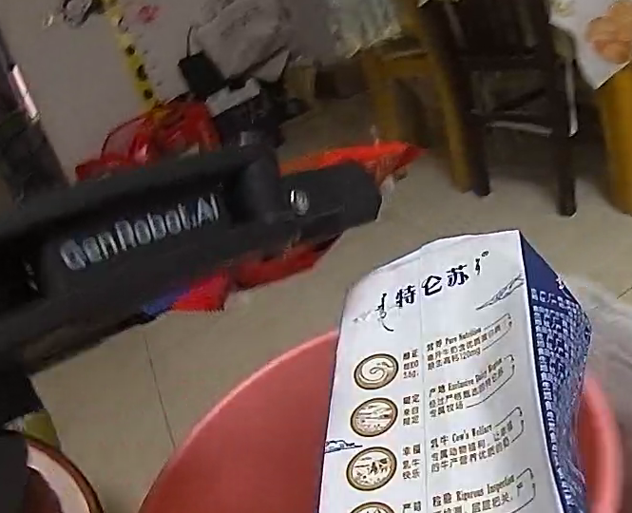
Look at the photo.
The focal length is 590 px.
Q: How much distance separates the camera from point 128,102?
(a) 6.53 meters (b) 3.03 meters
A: b
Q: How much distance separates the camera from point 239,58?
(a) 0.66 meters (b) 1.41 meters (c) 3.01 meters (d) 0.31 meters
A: c
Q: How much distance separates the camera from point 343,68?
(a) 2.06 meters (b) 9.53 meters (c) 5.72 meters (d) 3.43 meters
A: d
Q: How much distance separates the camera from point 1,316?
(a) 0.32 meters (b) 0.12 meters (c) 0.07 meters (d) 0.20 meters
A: c
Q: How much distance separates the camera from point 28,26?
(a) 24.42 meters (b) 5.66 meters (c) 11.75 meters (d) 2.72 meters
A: d
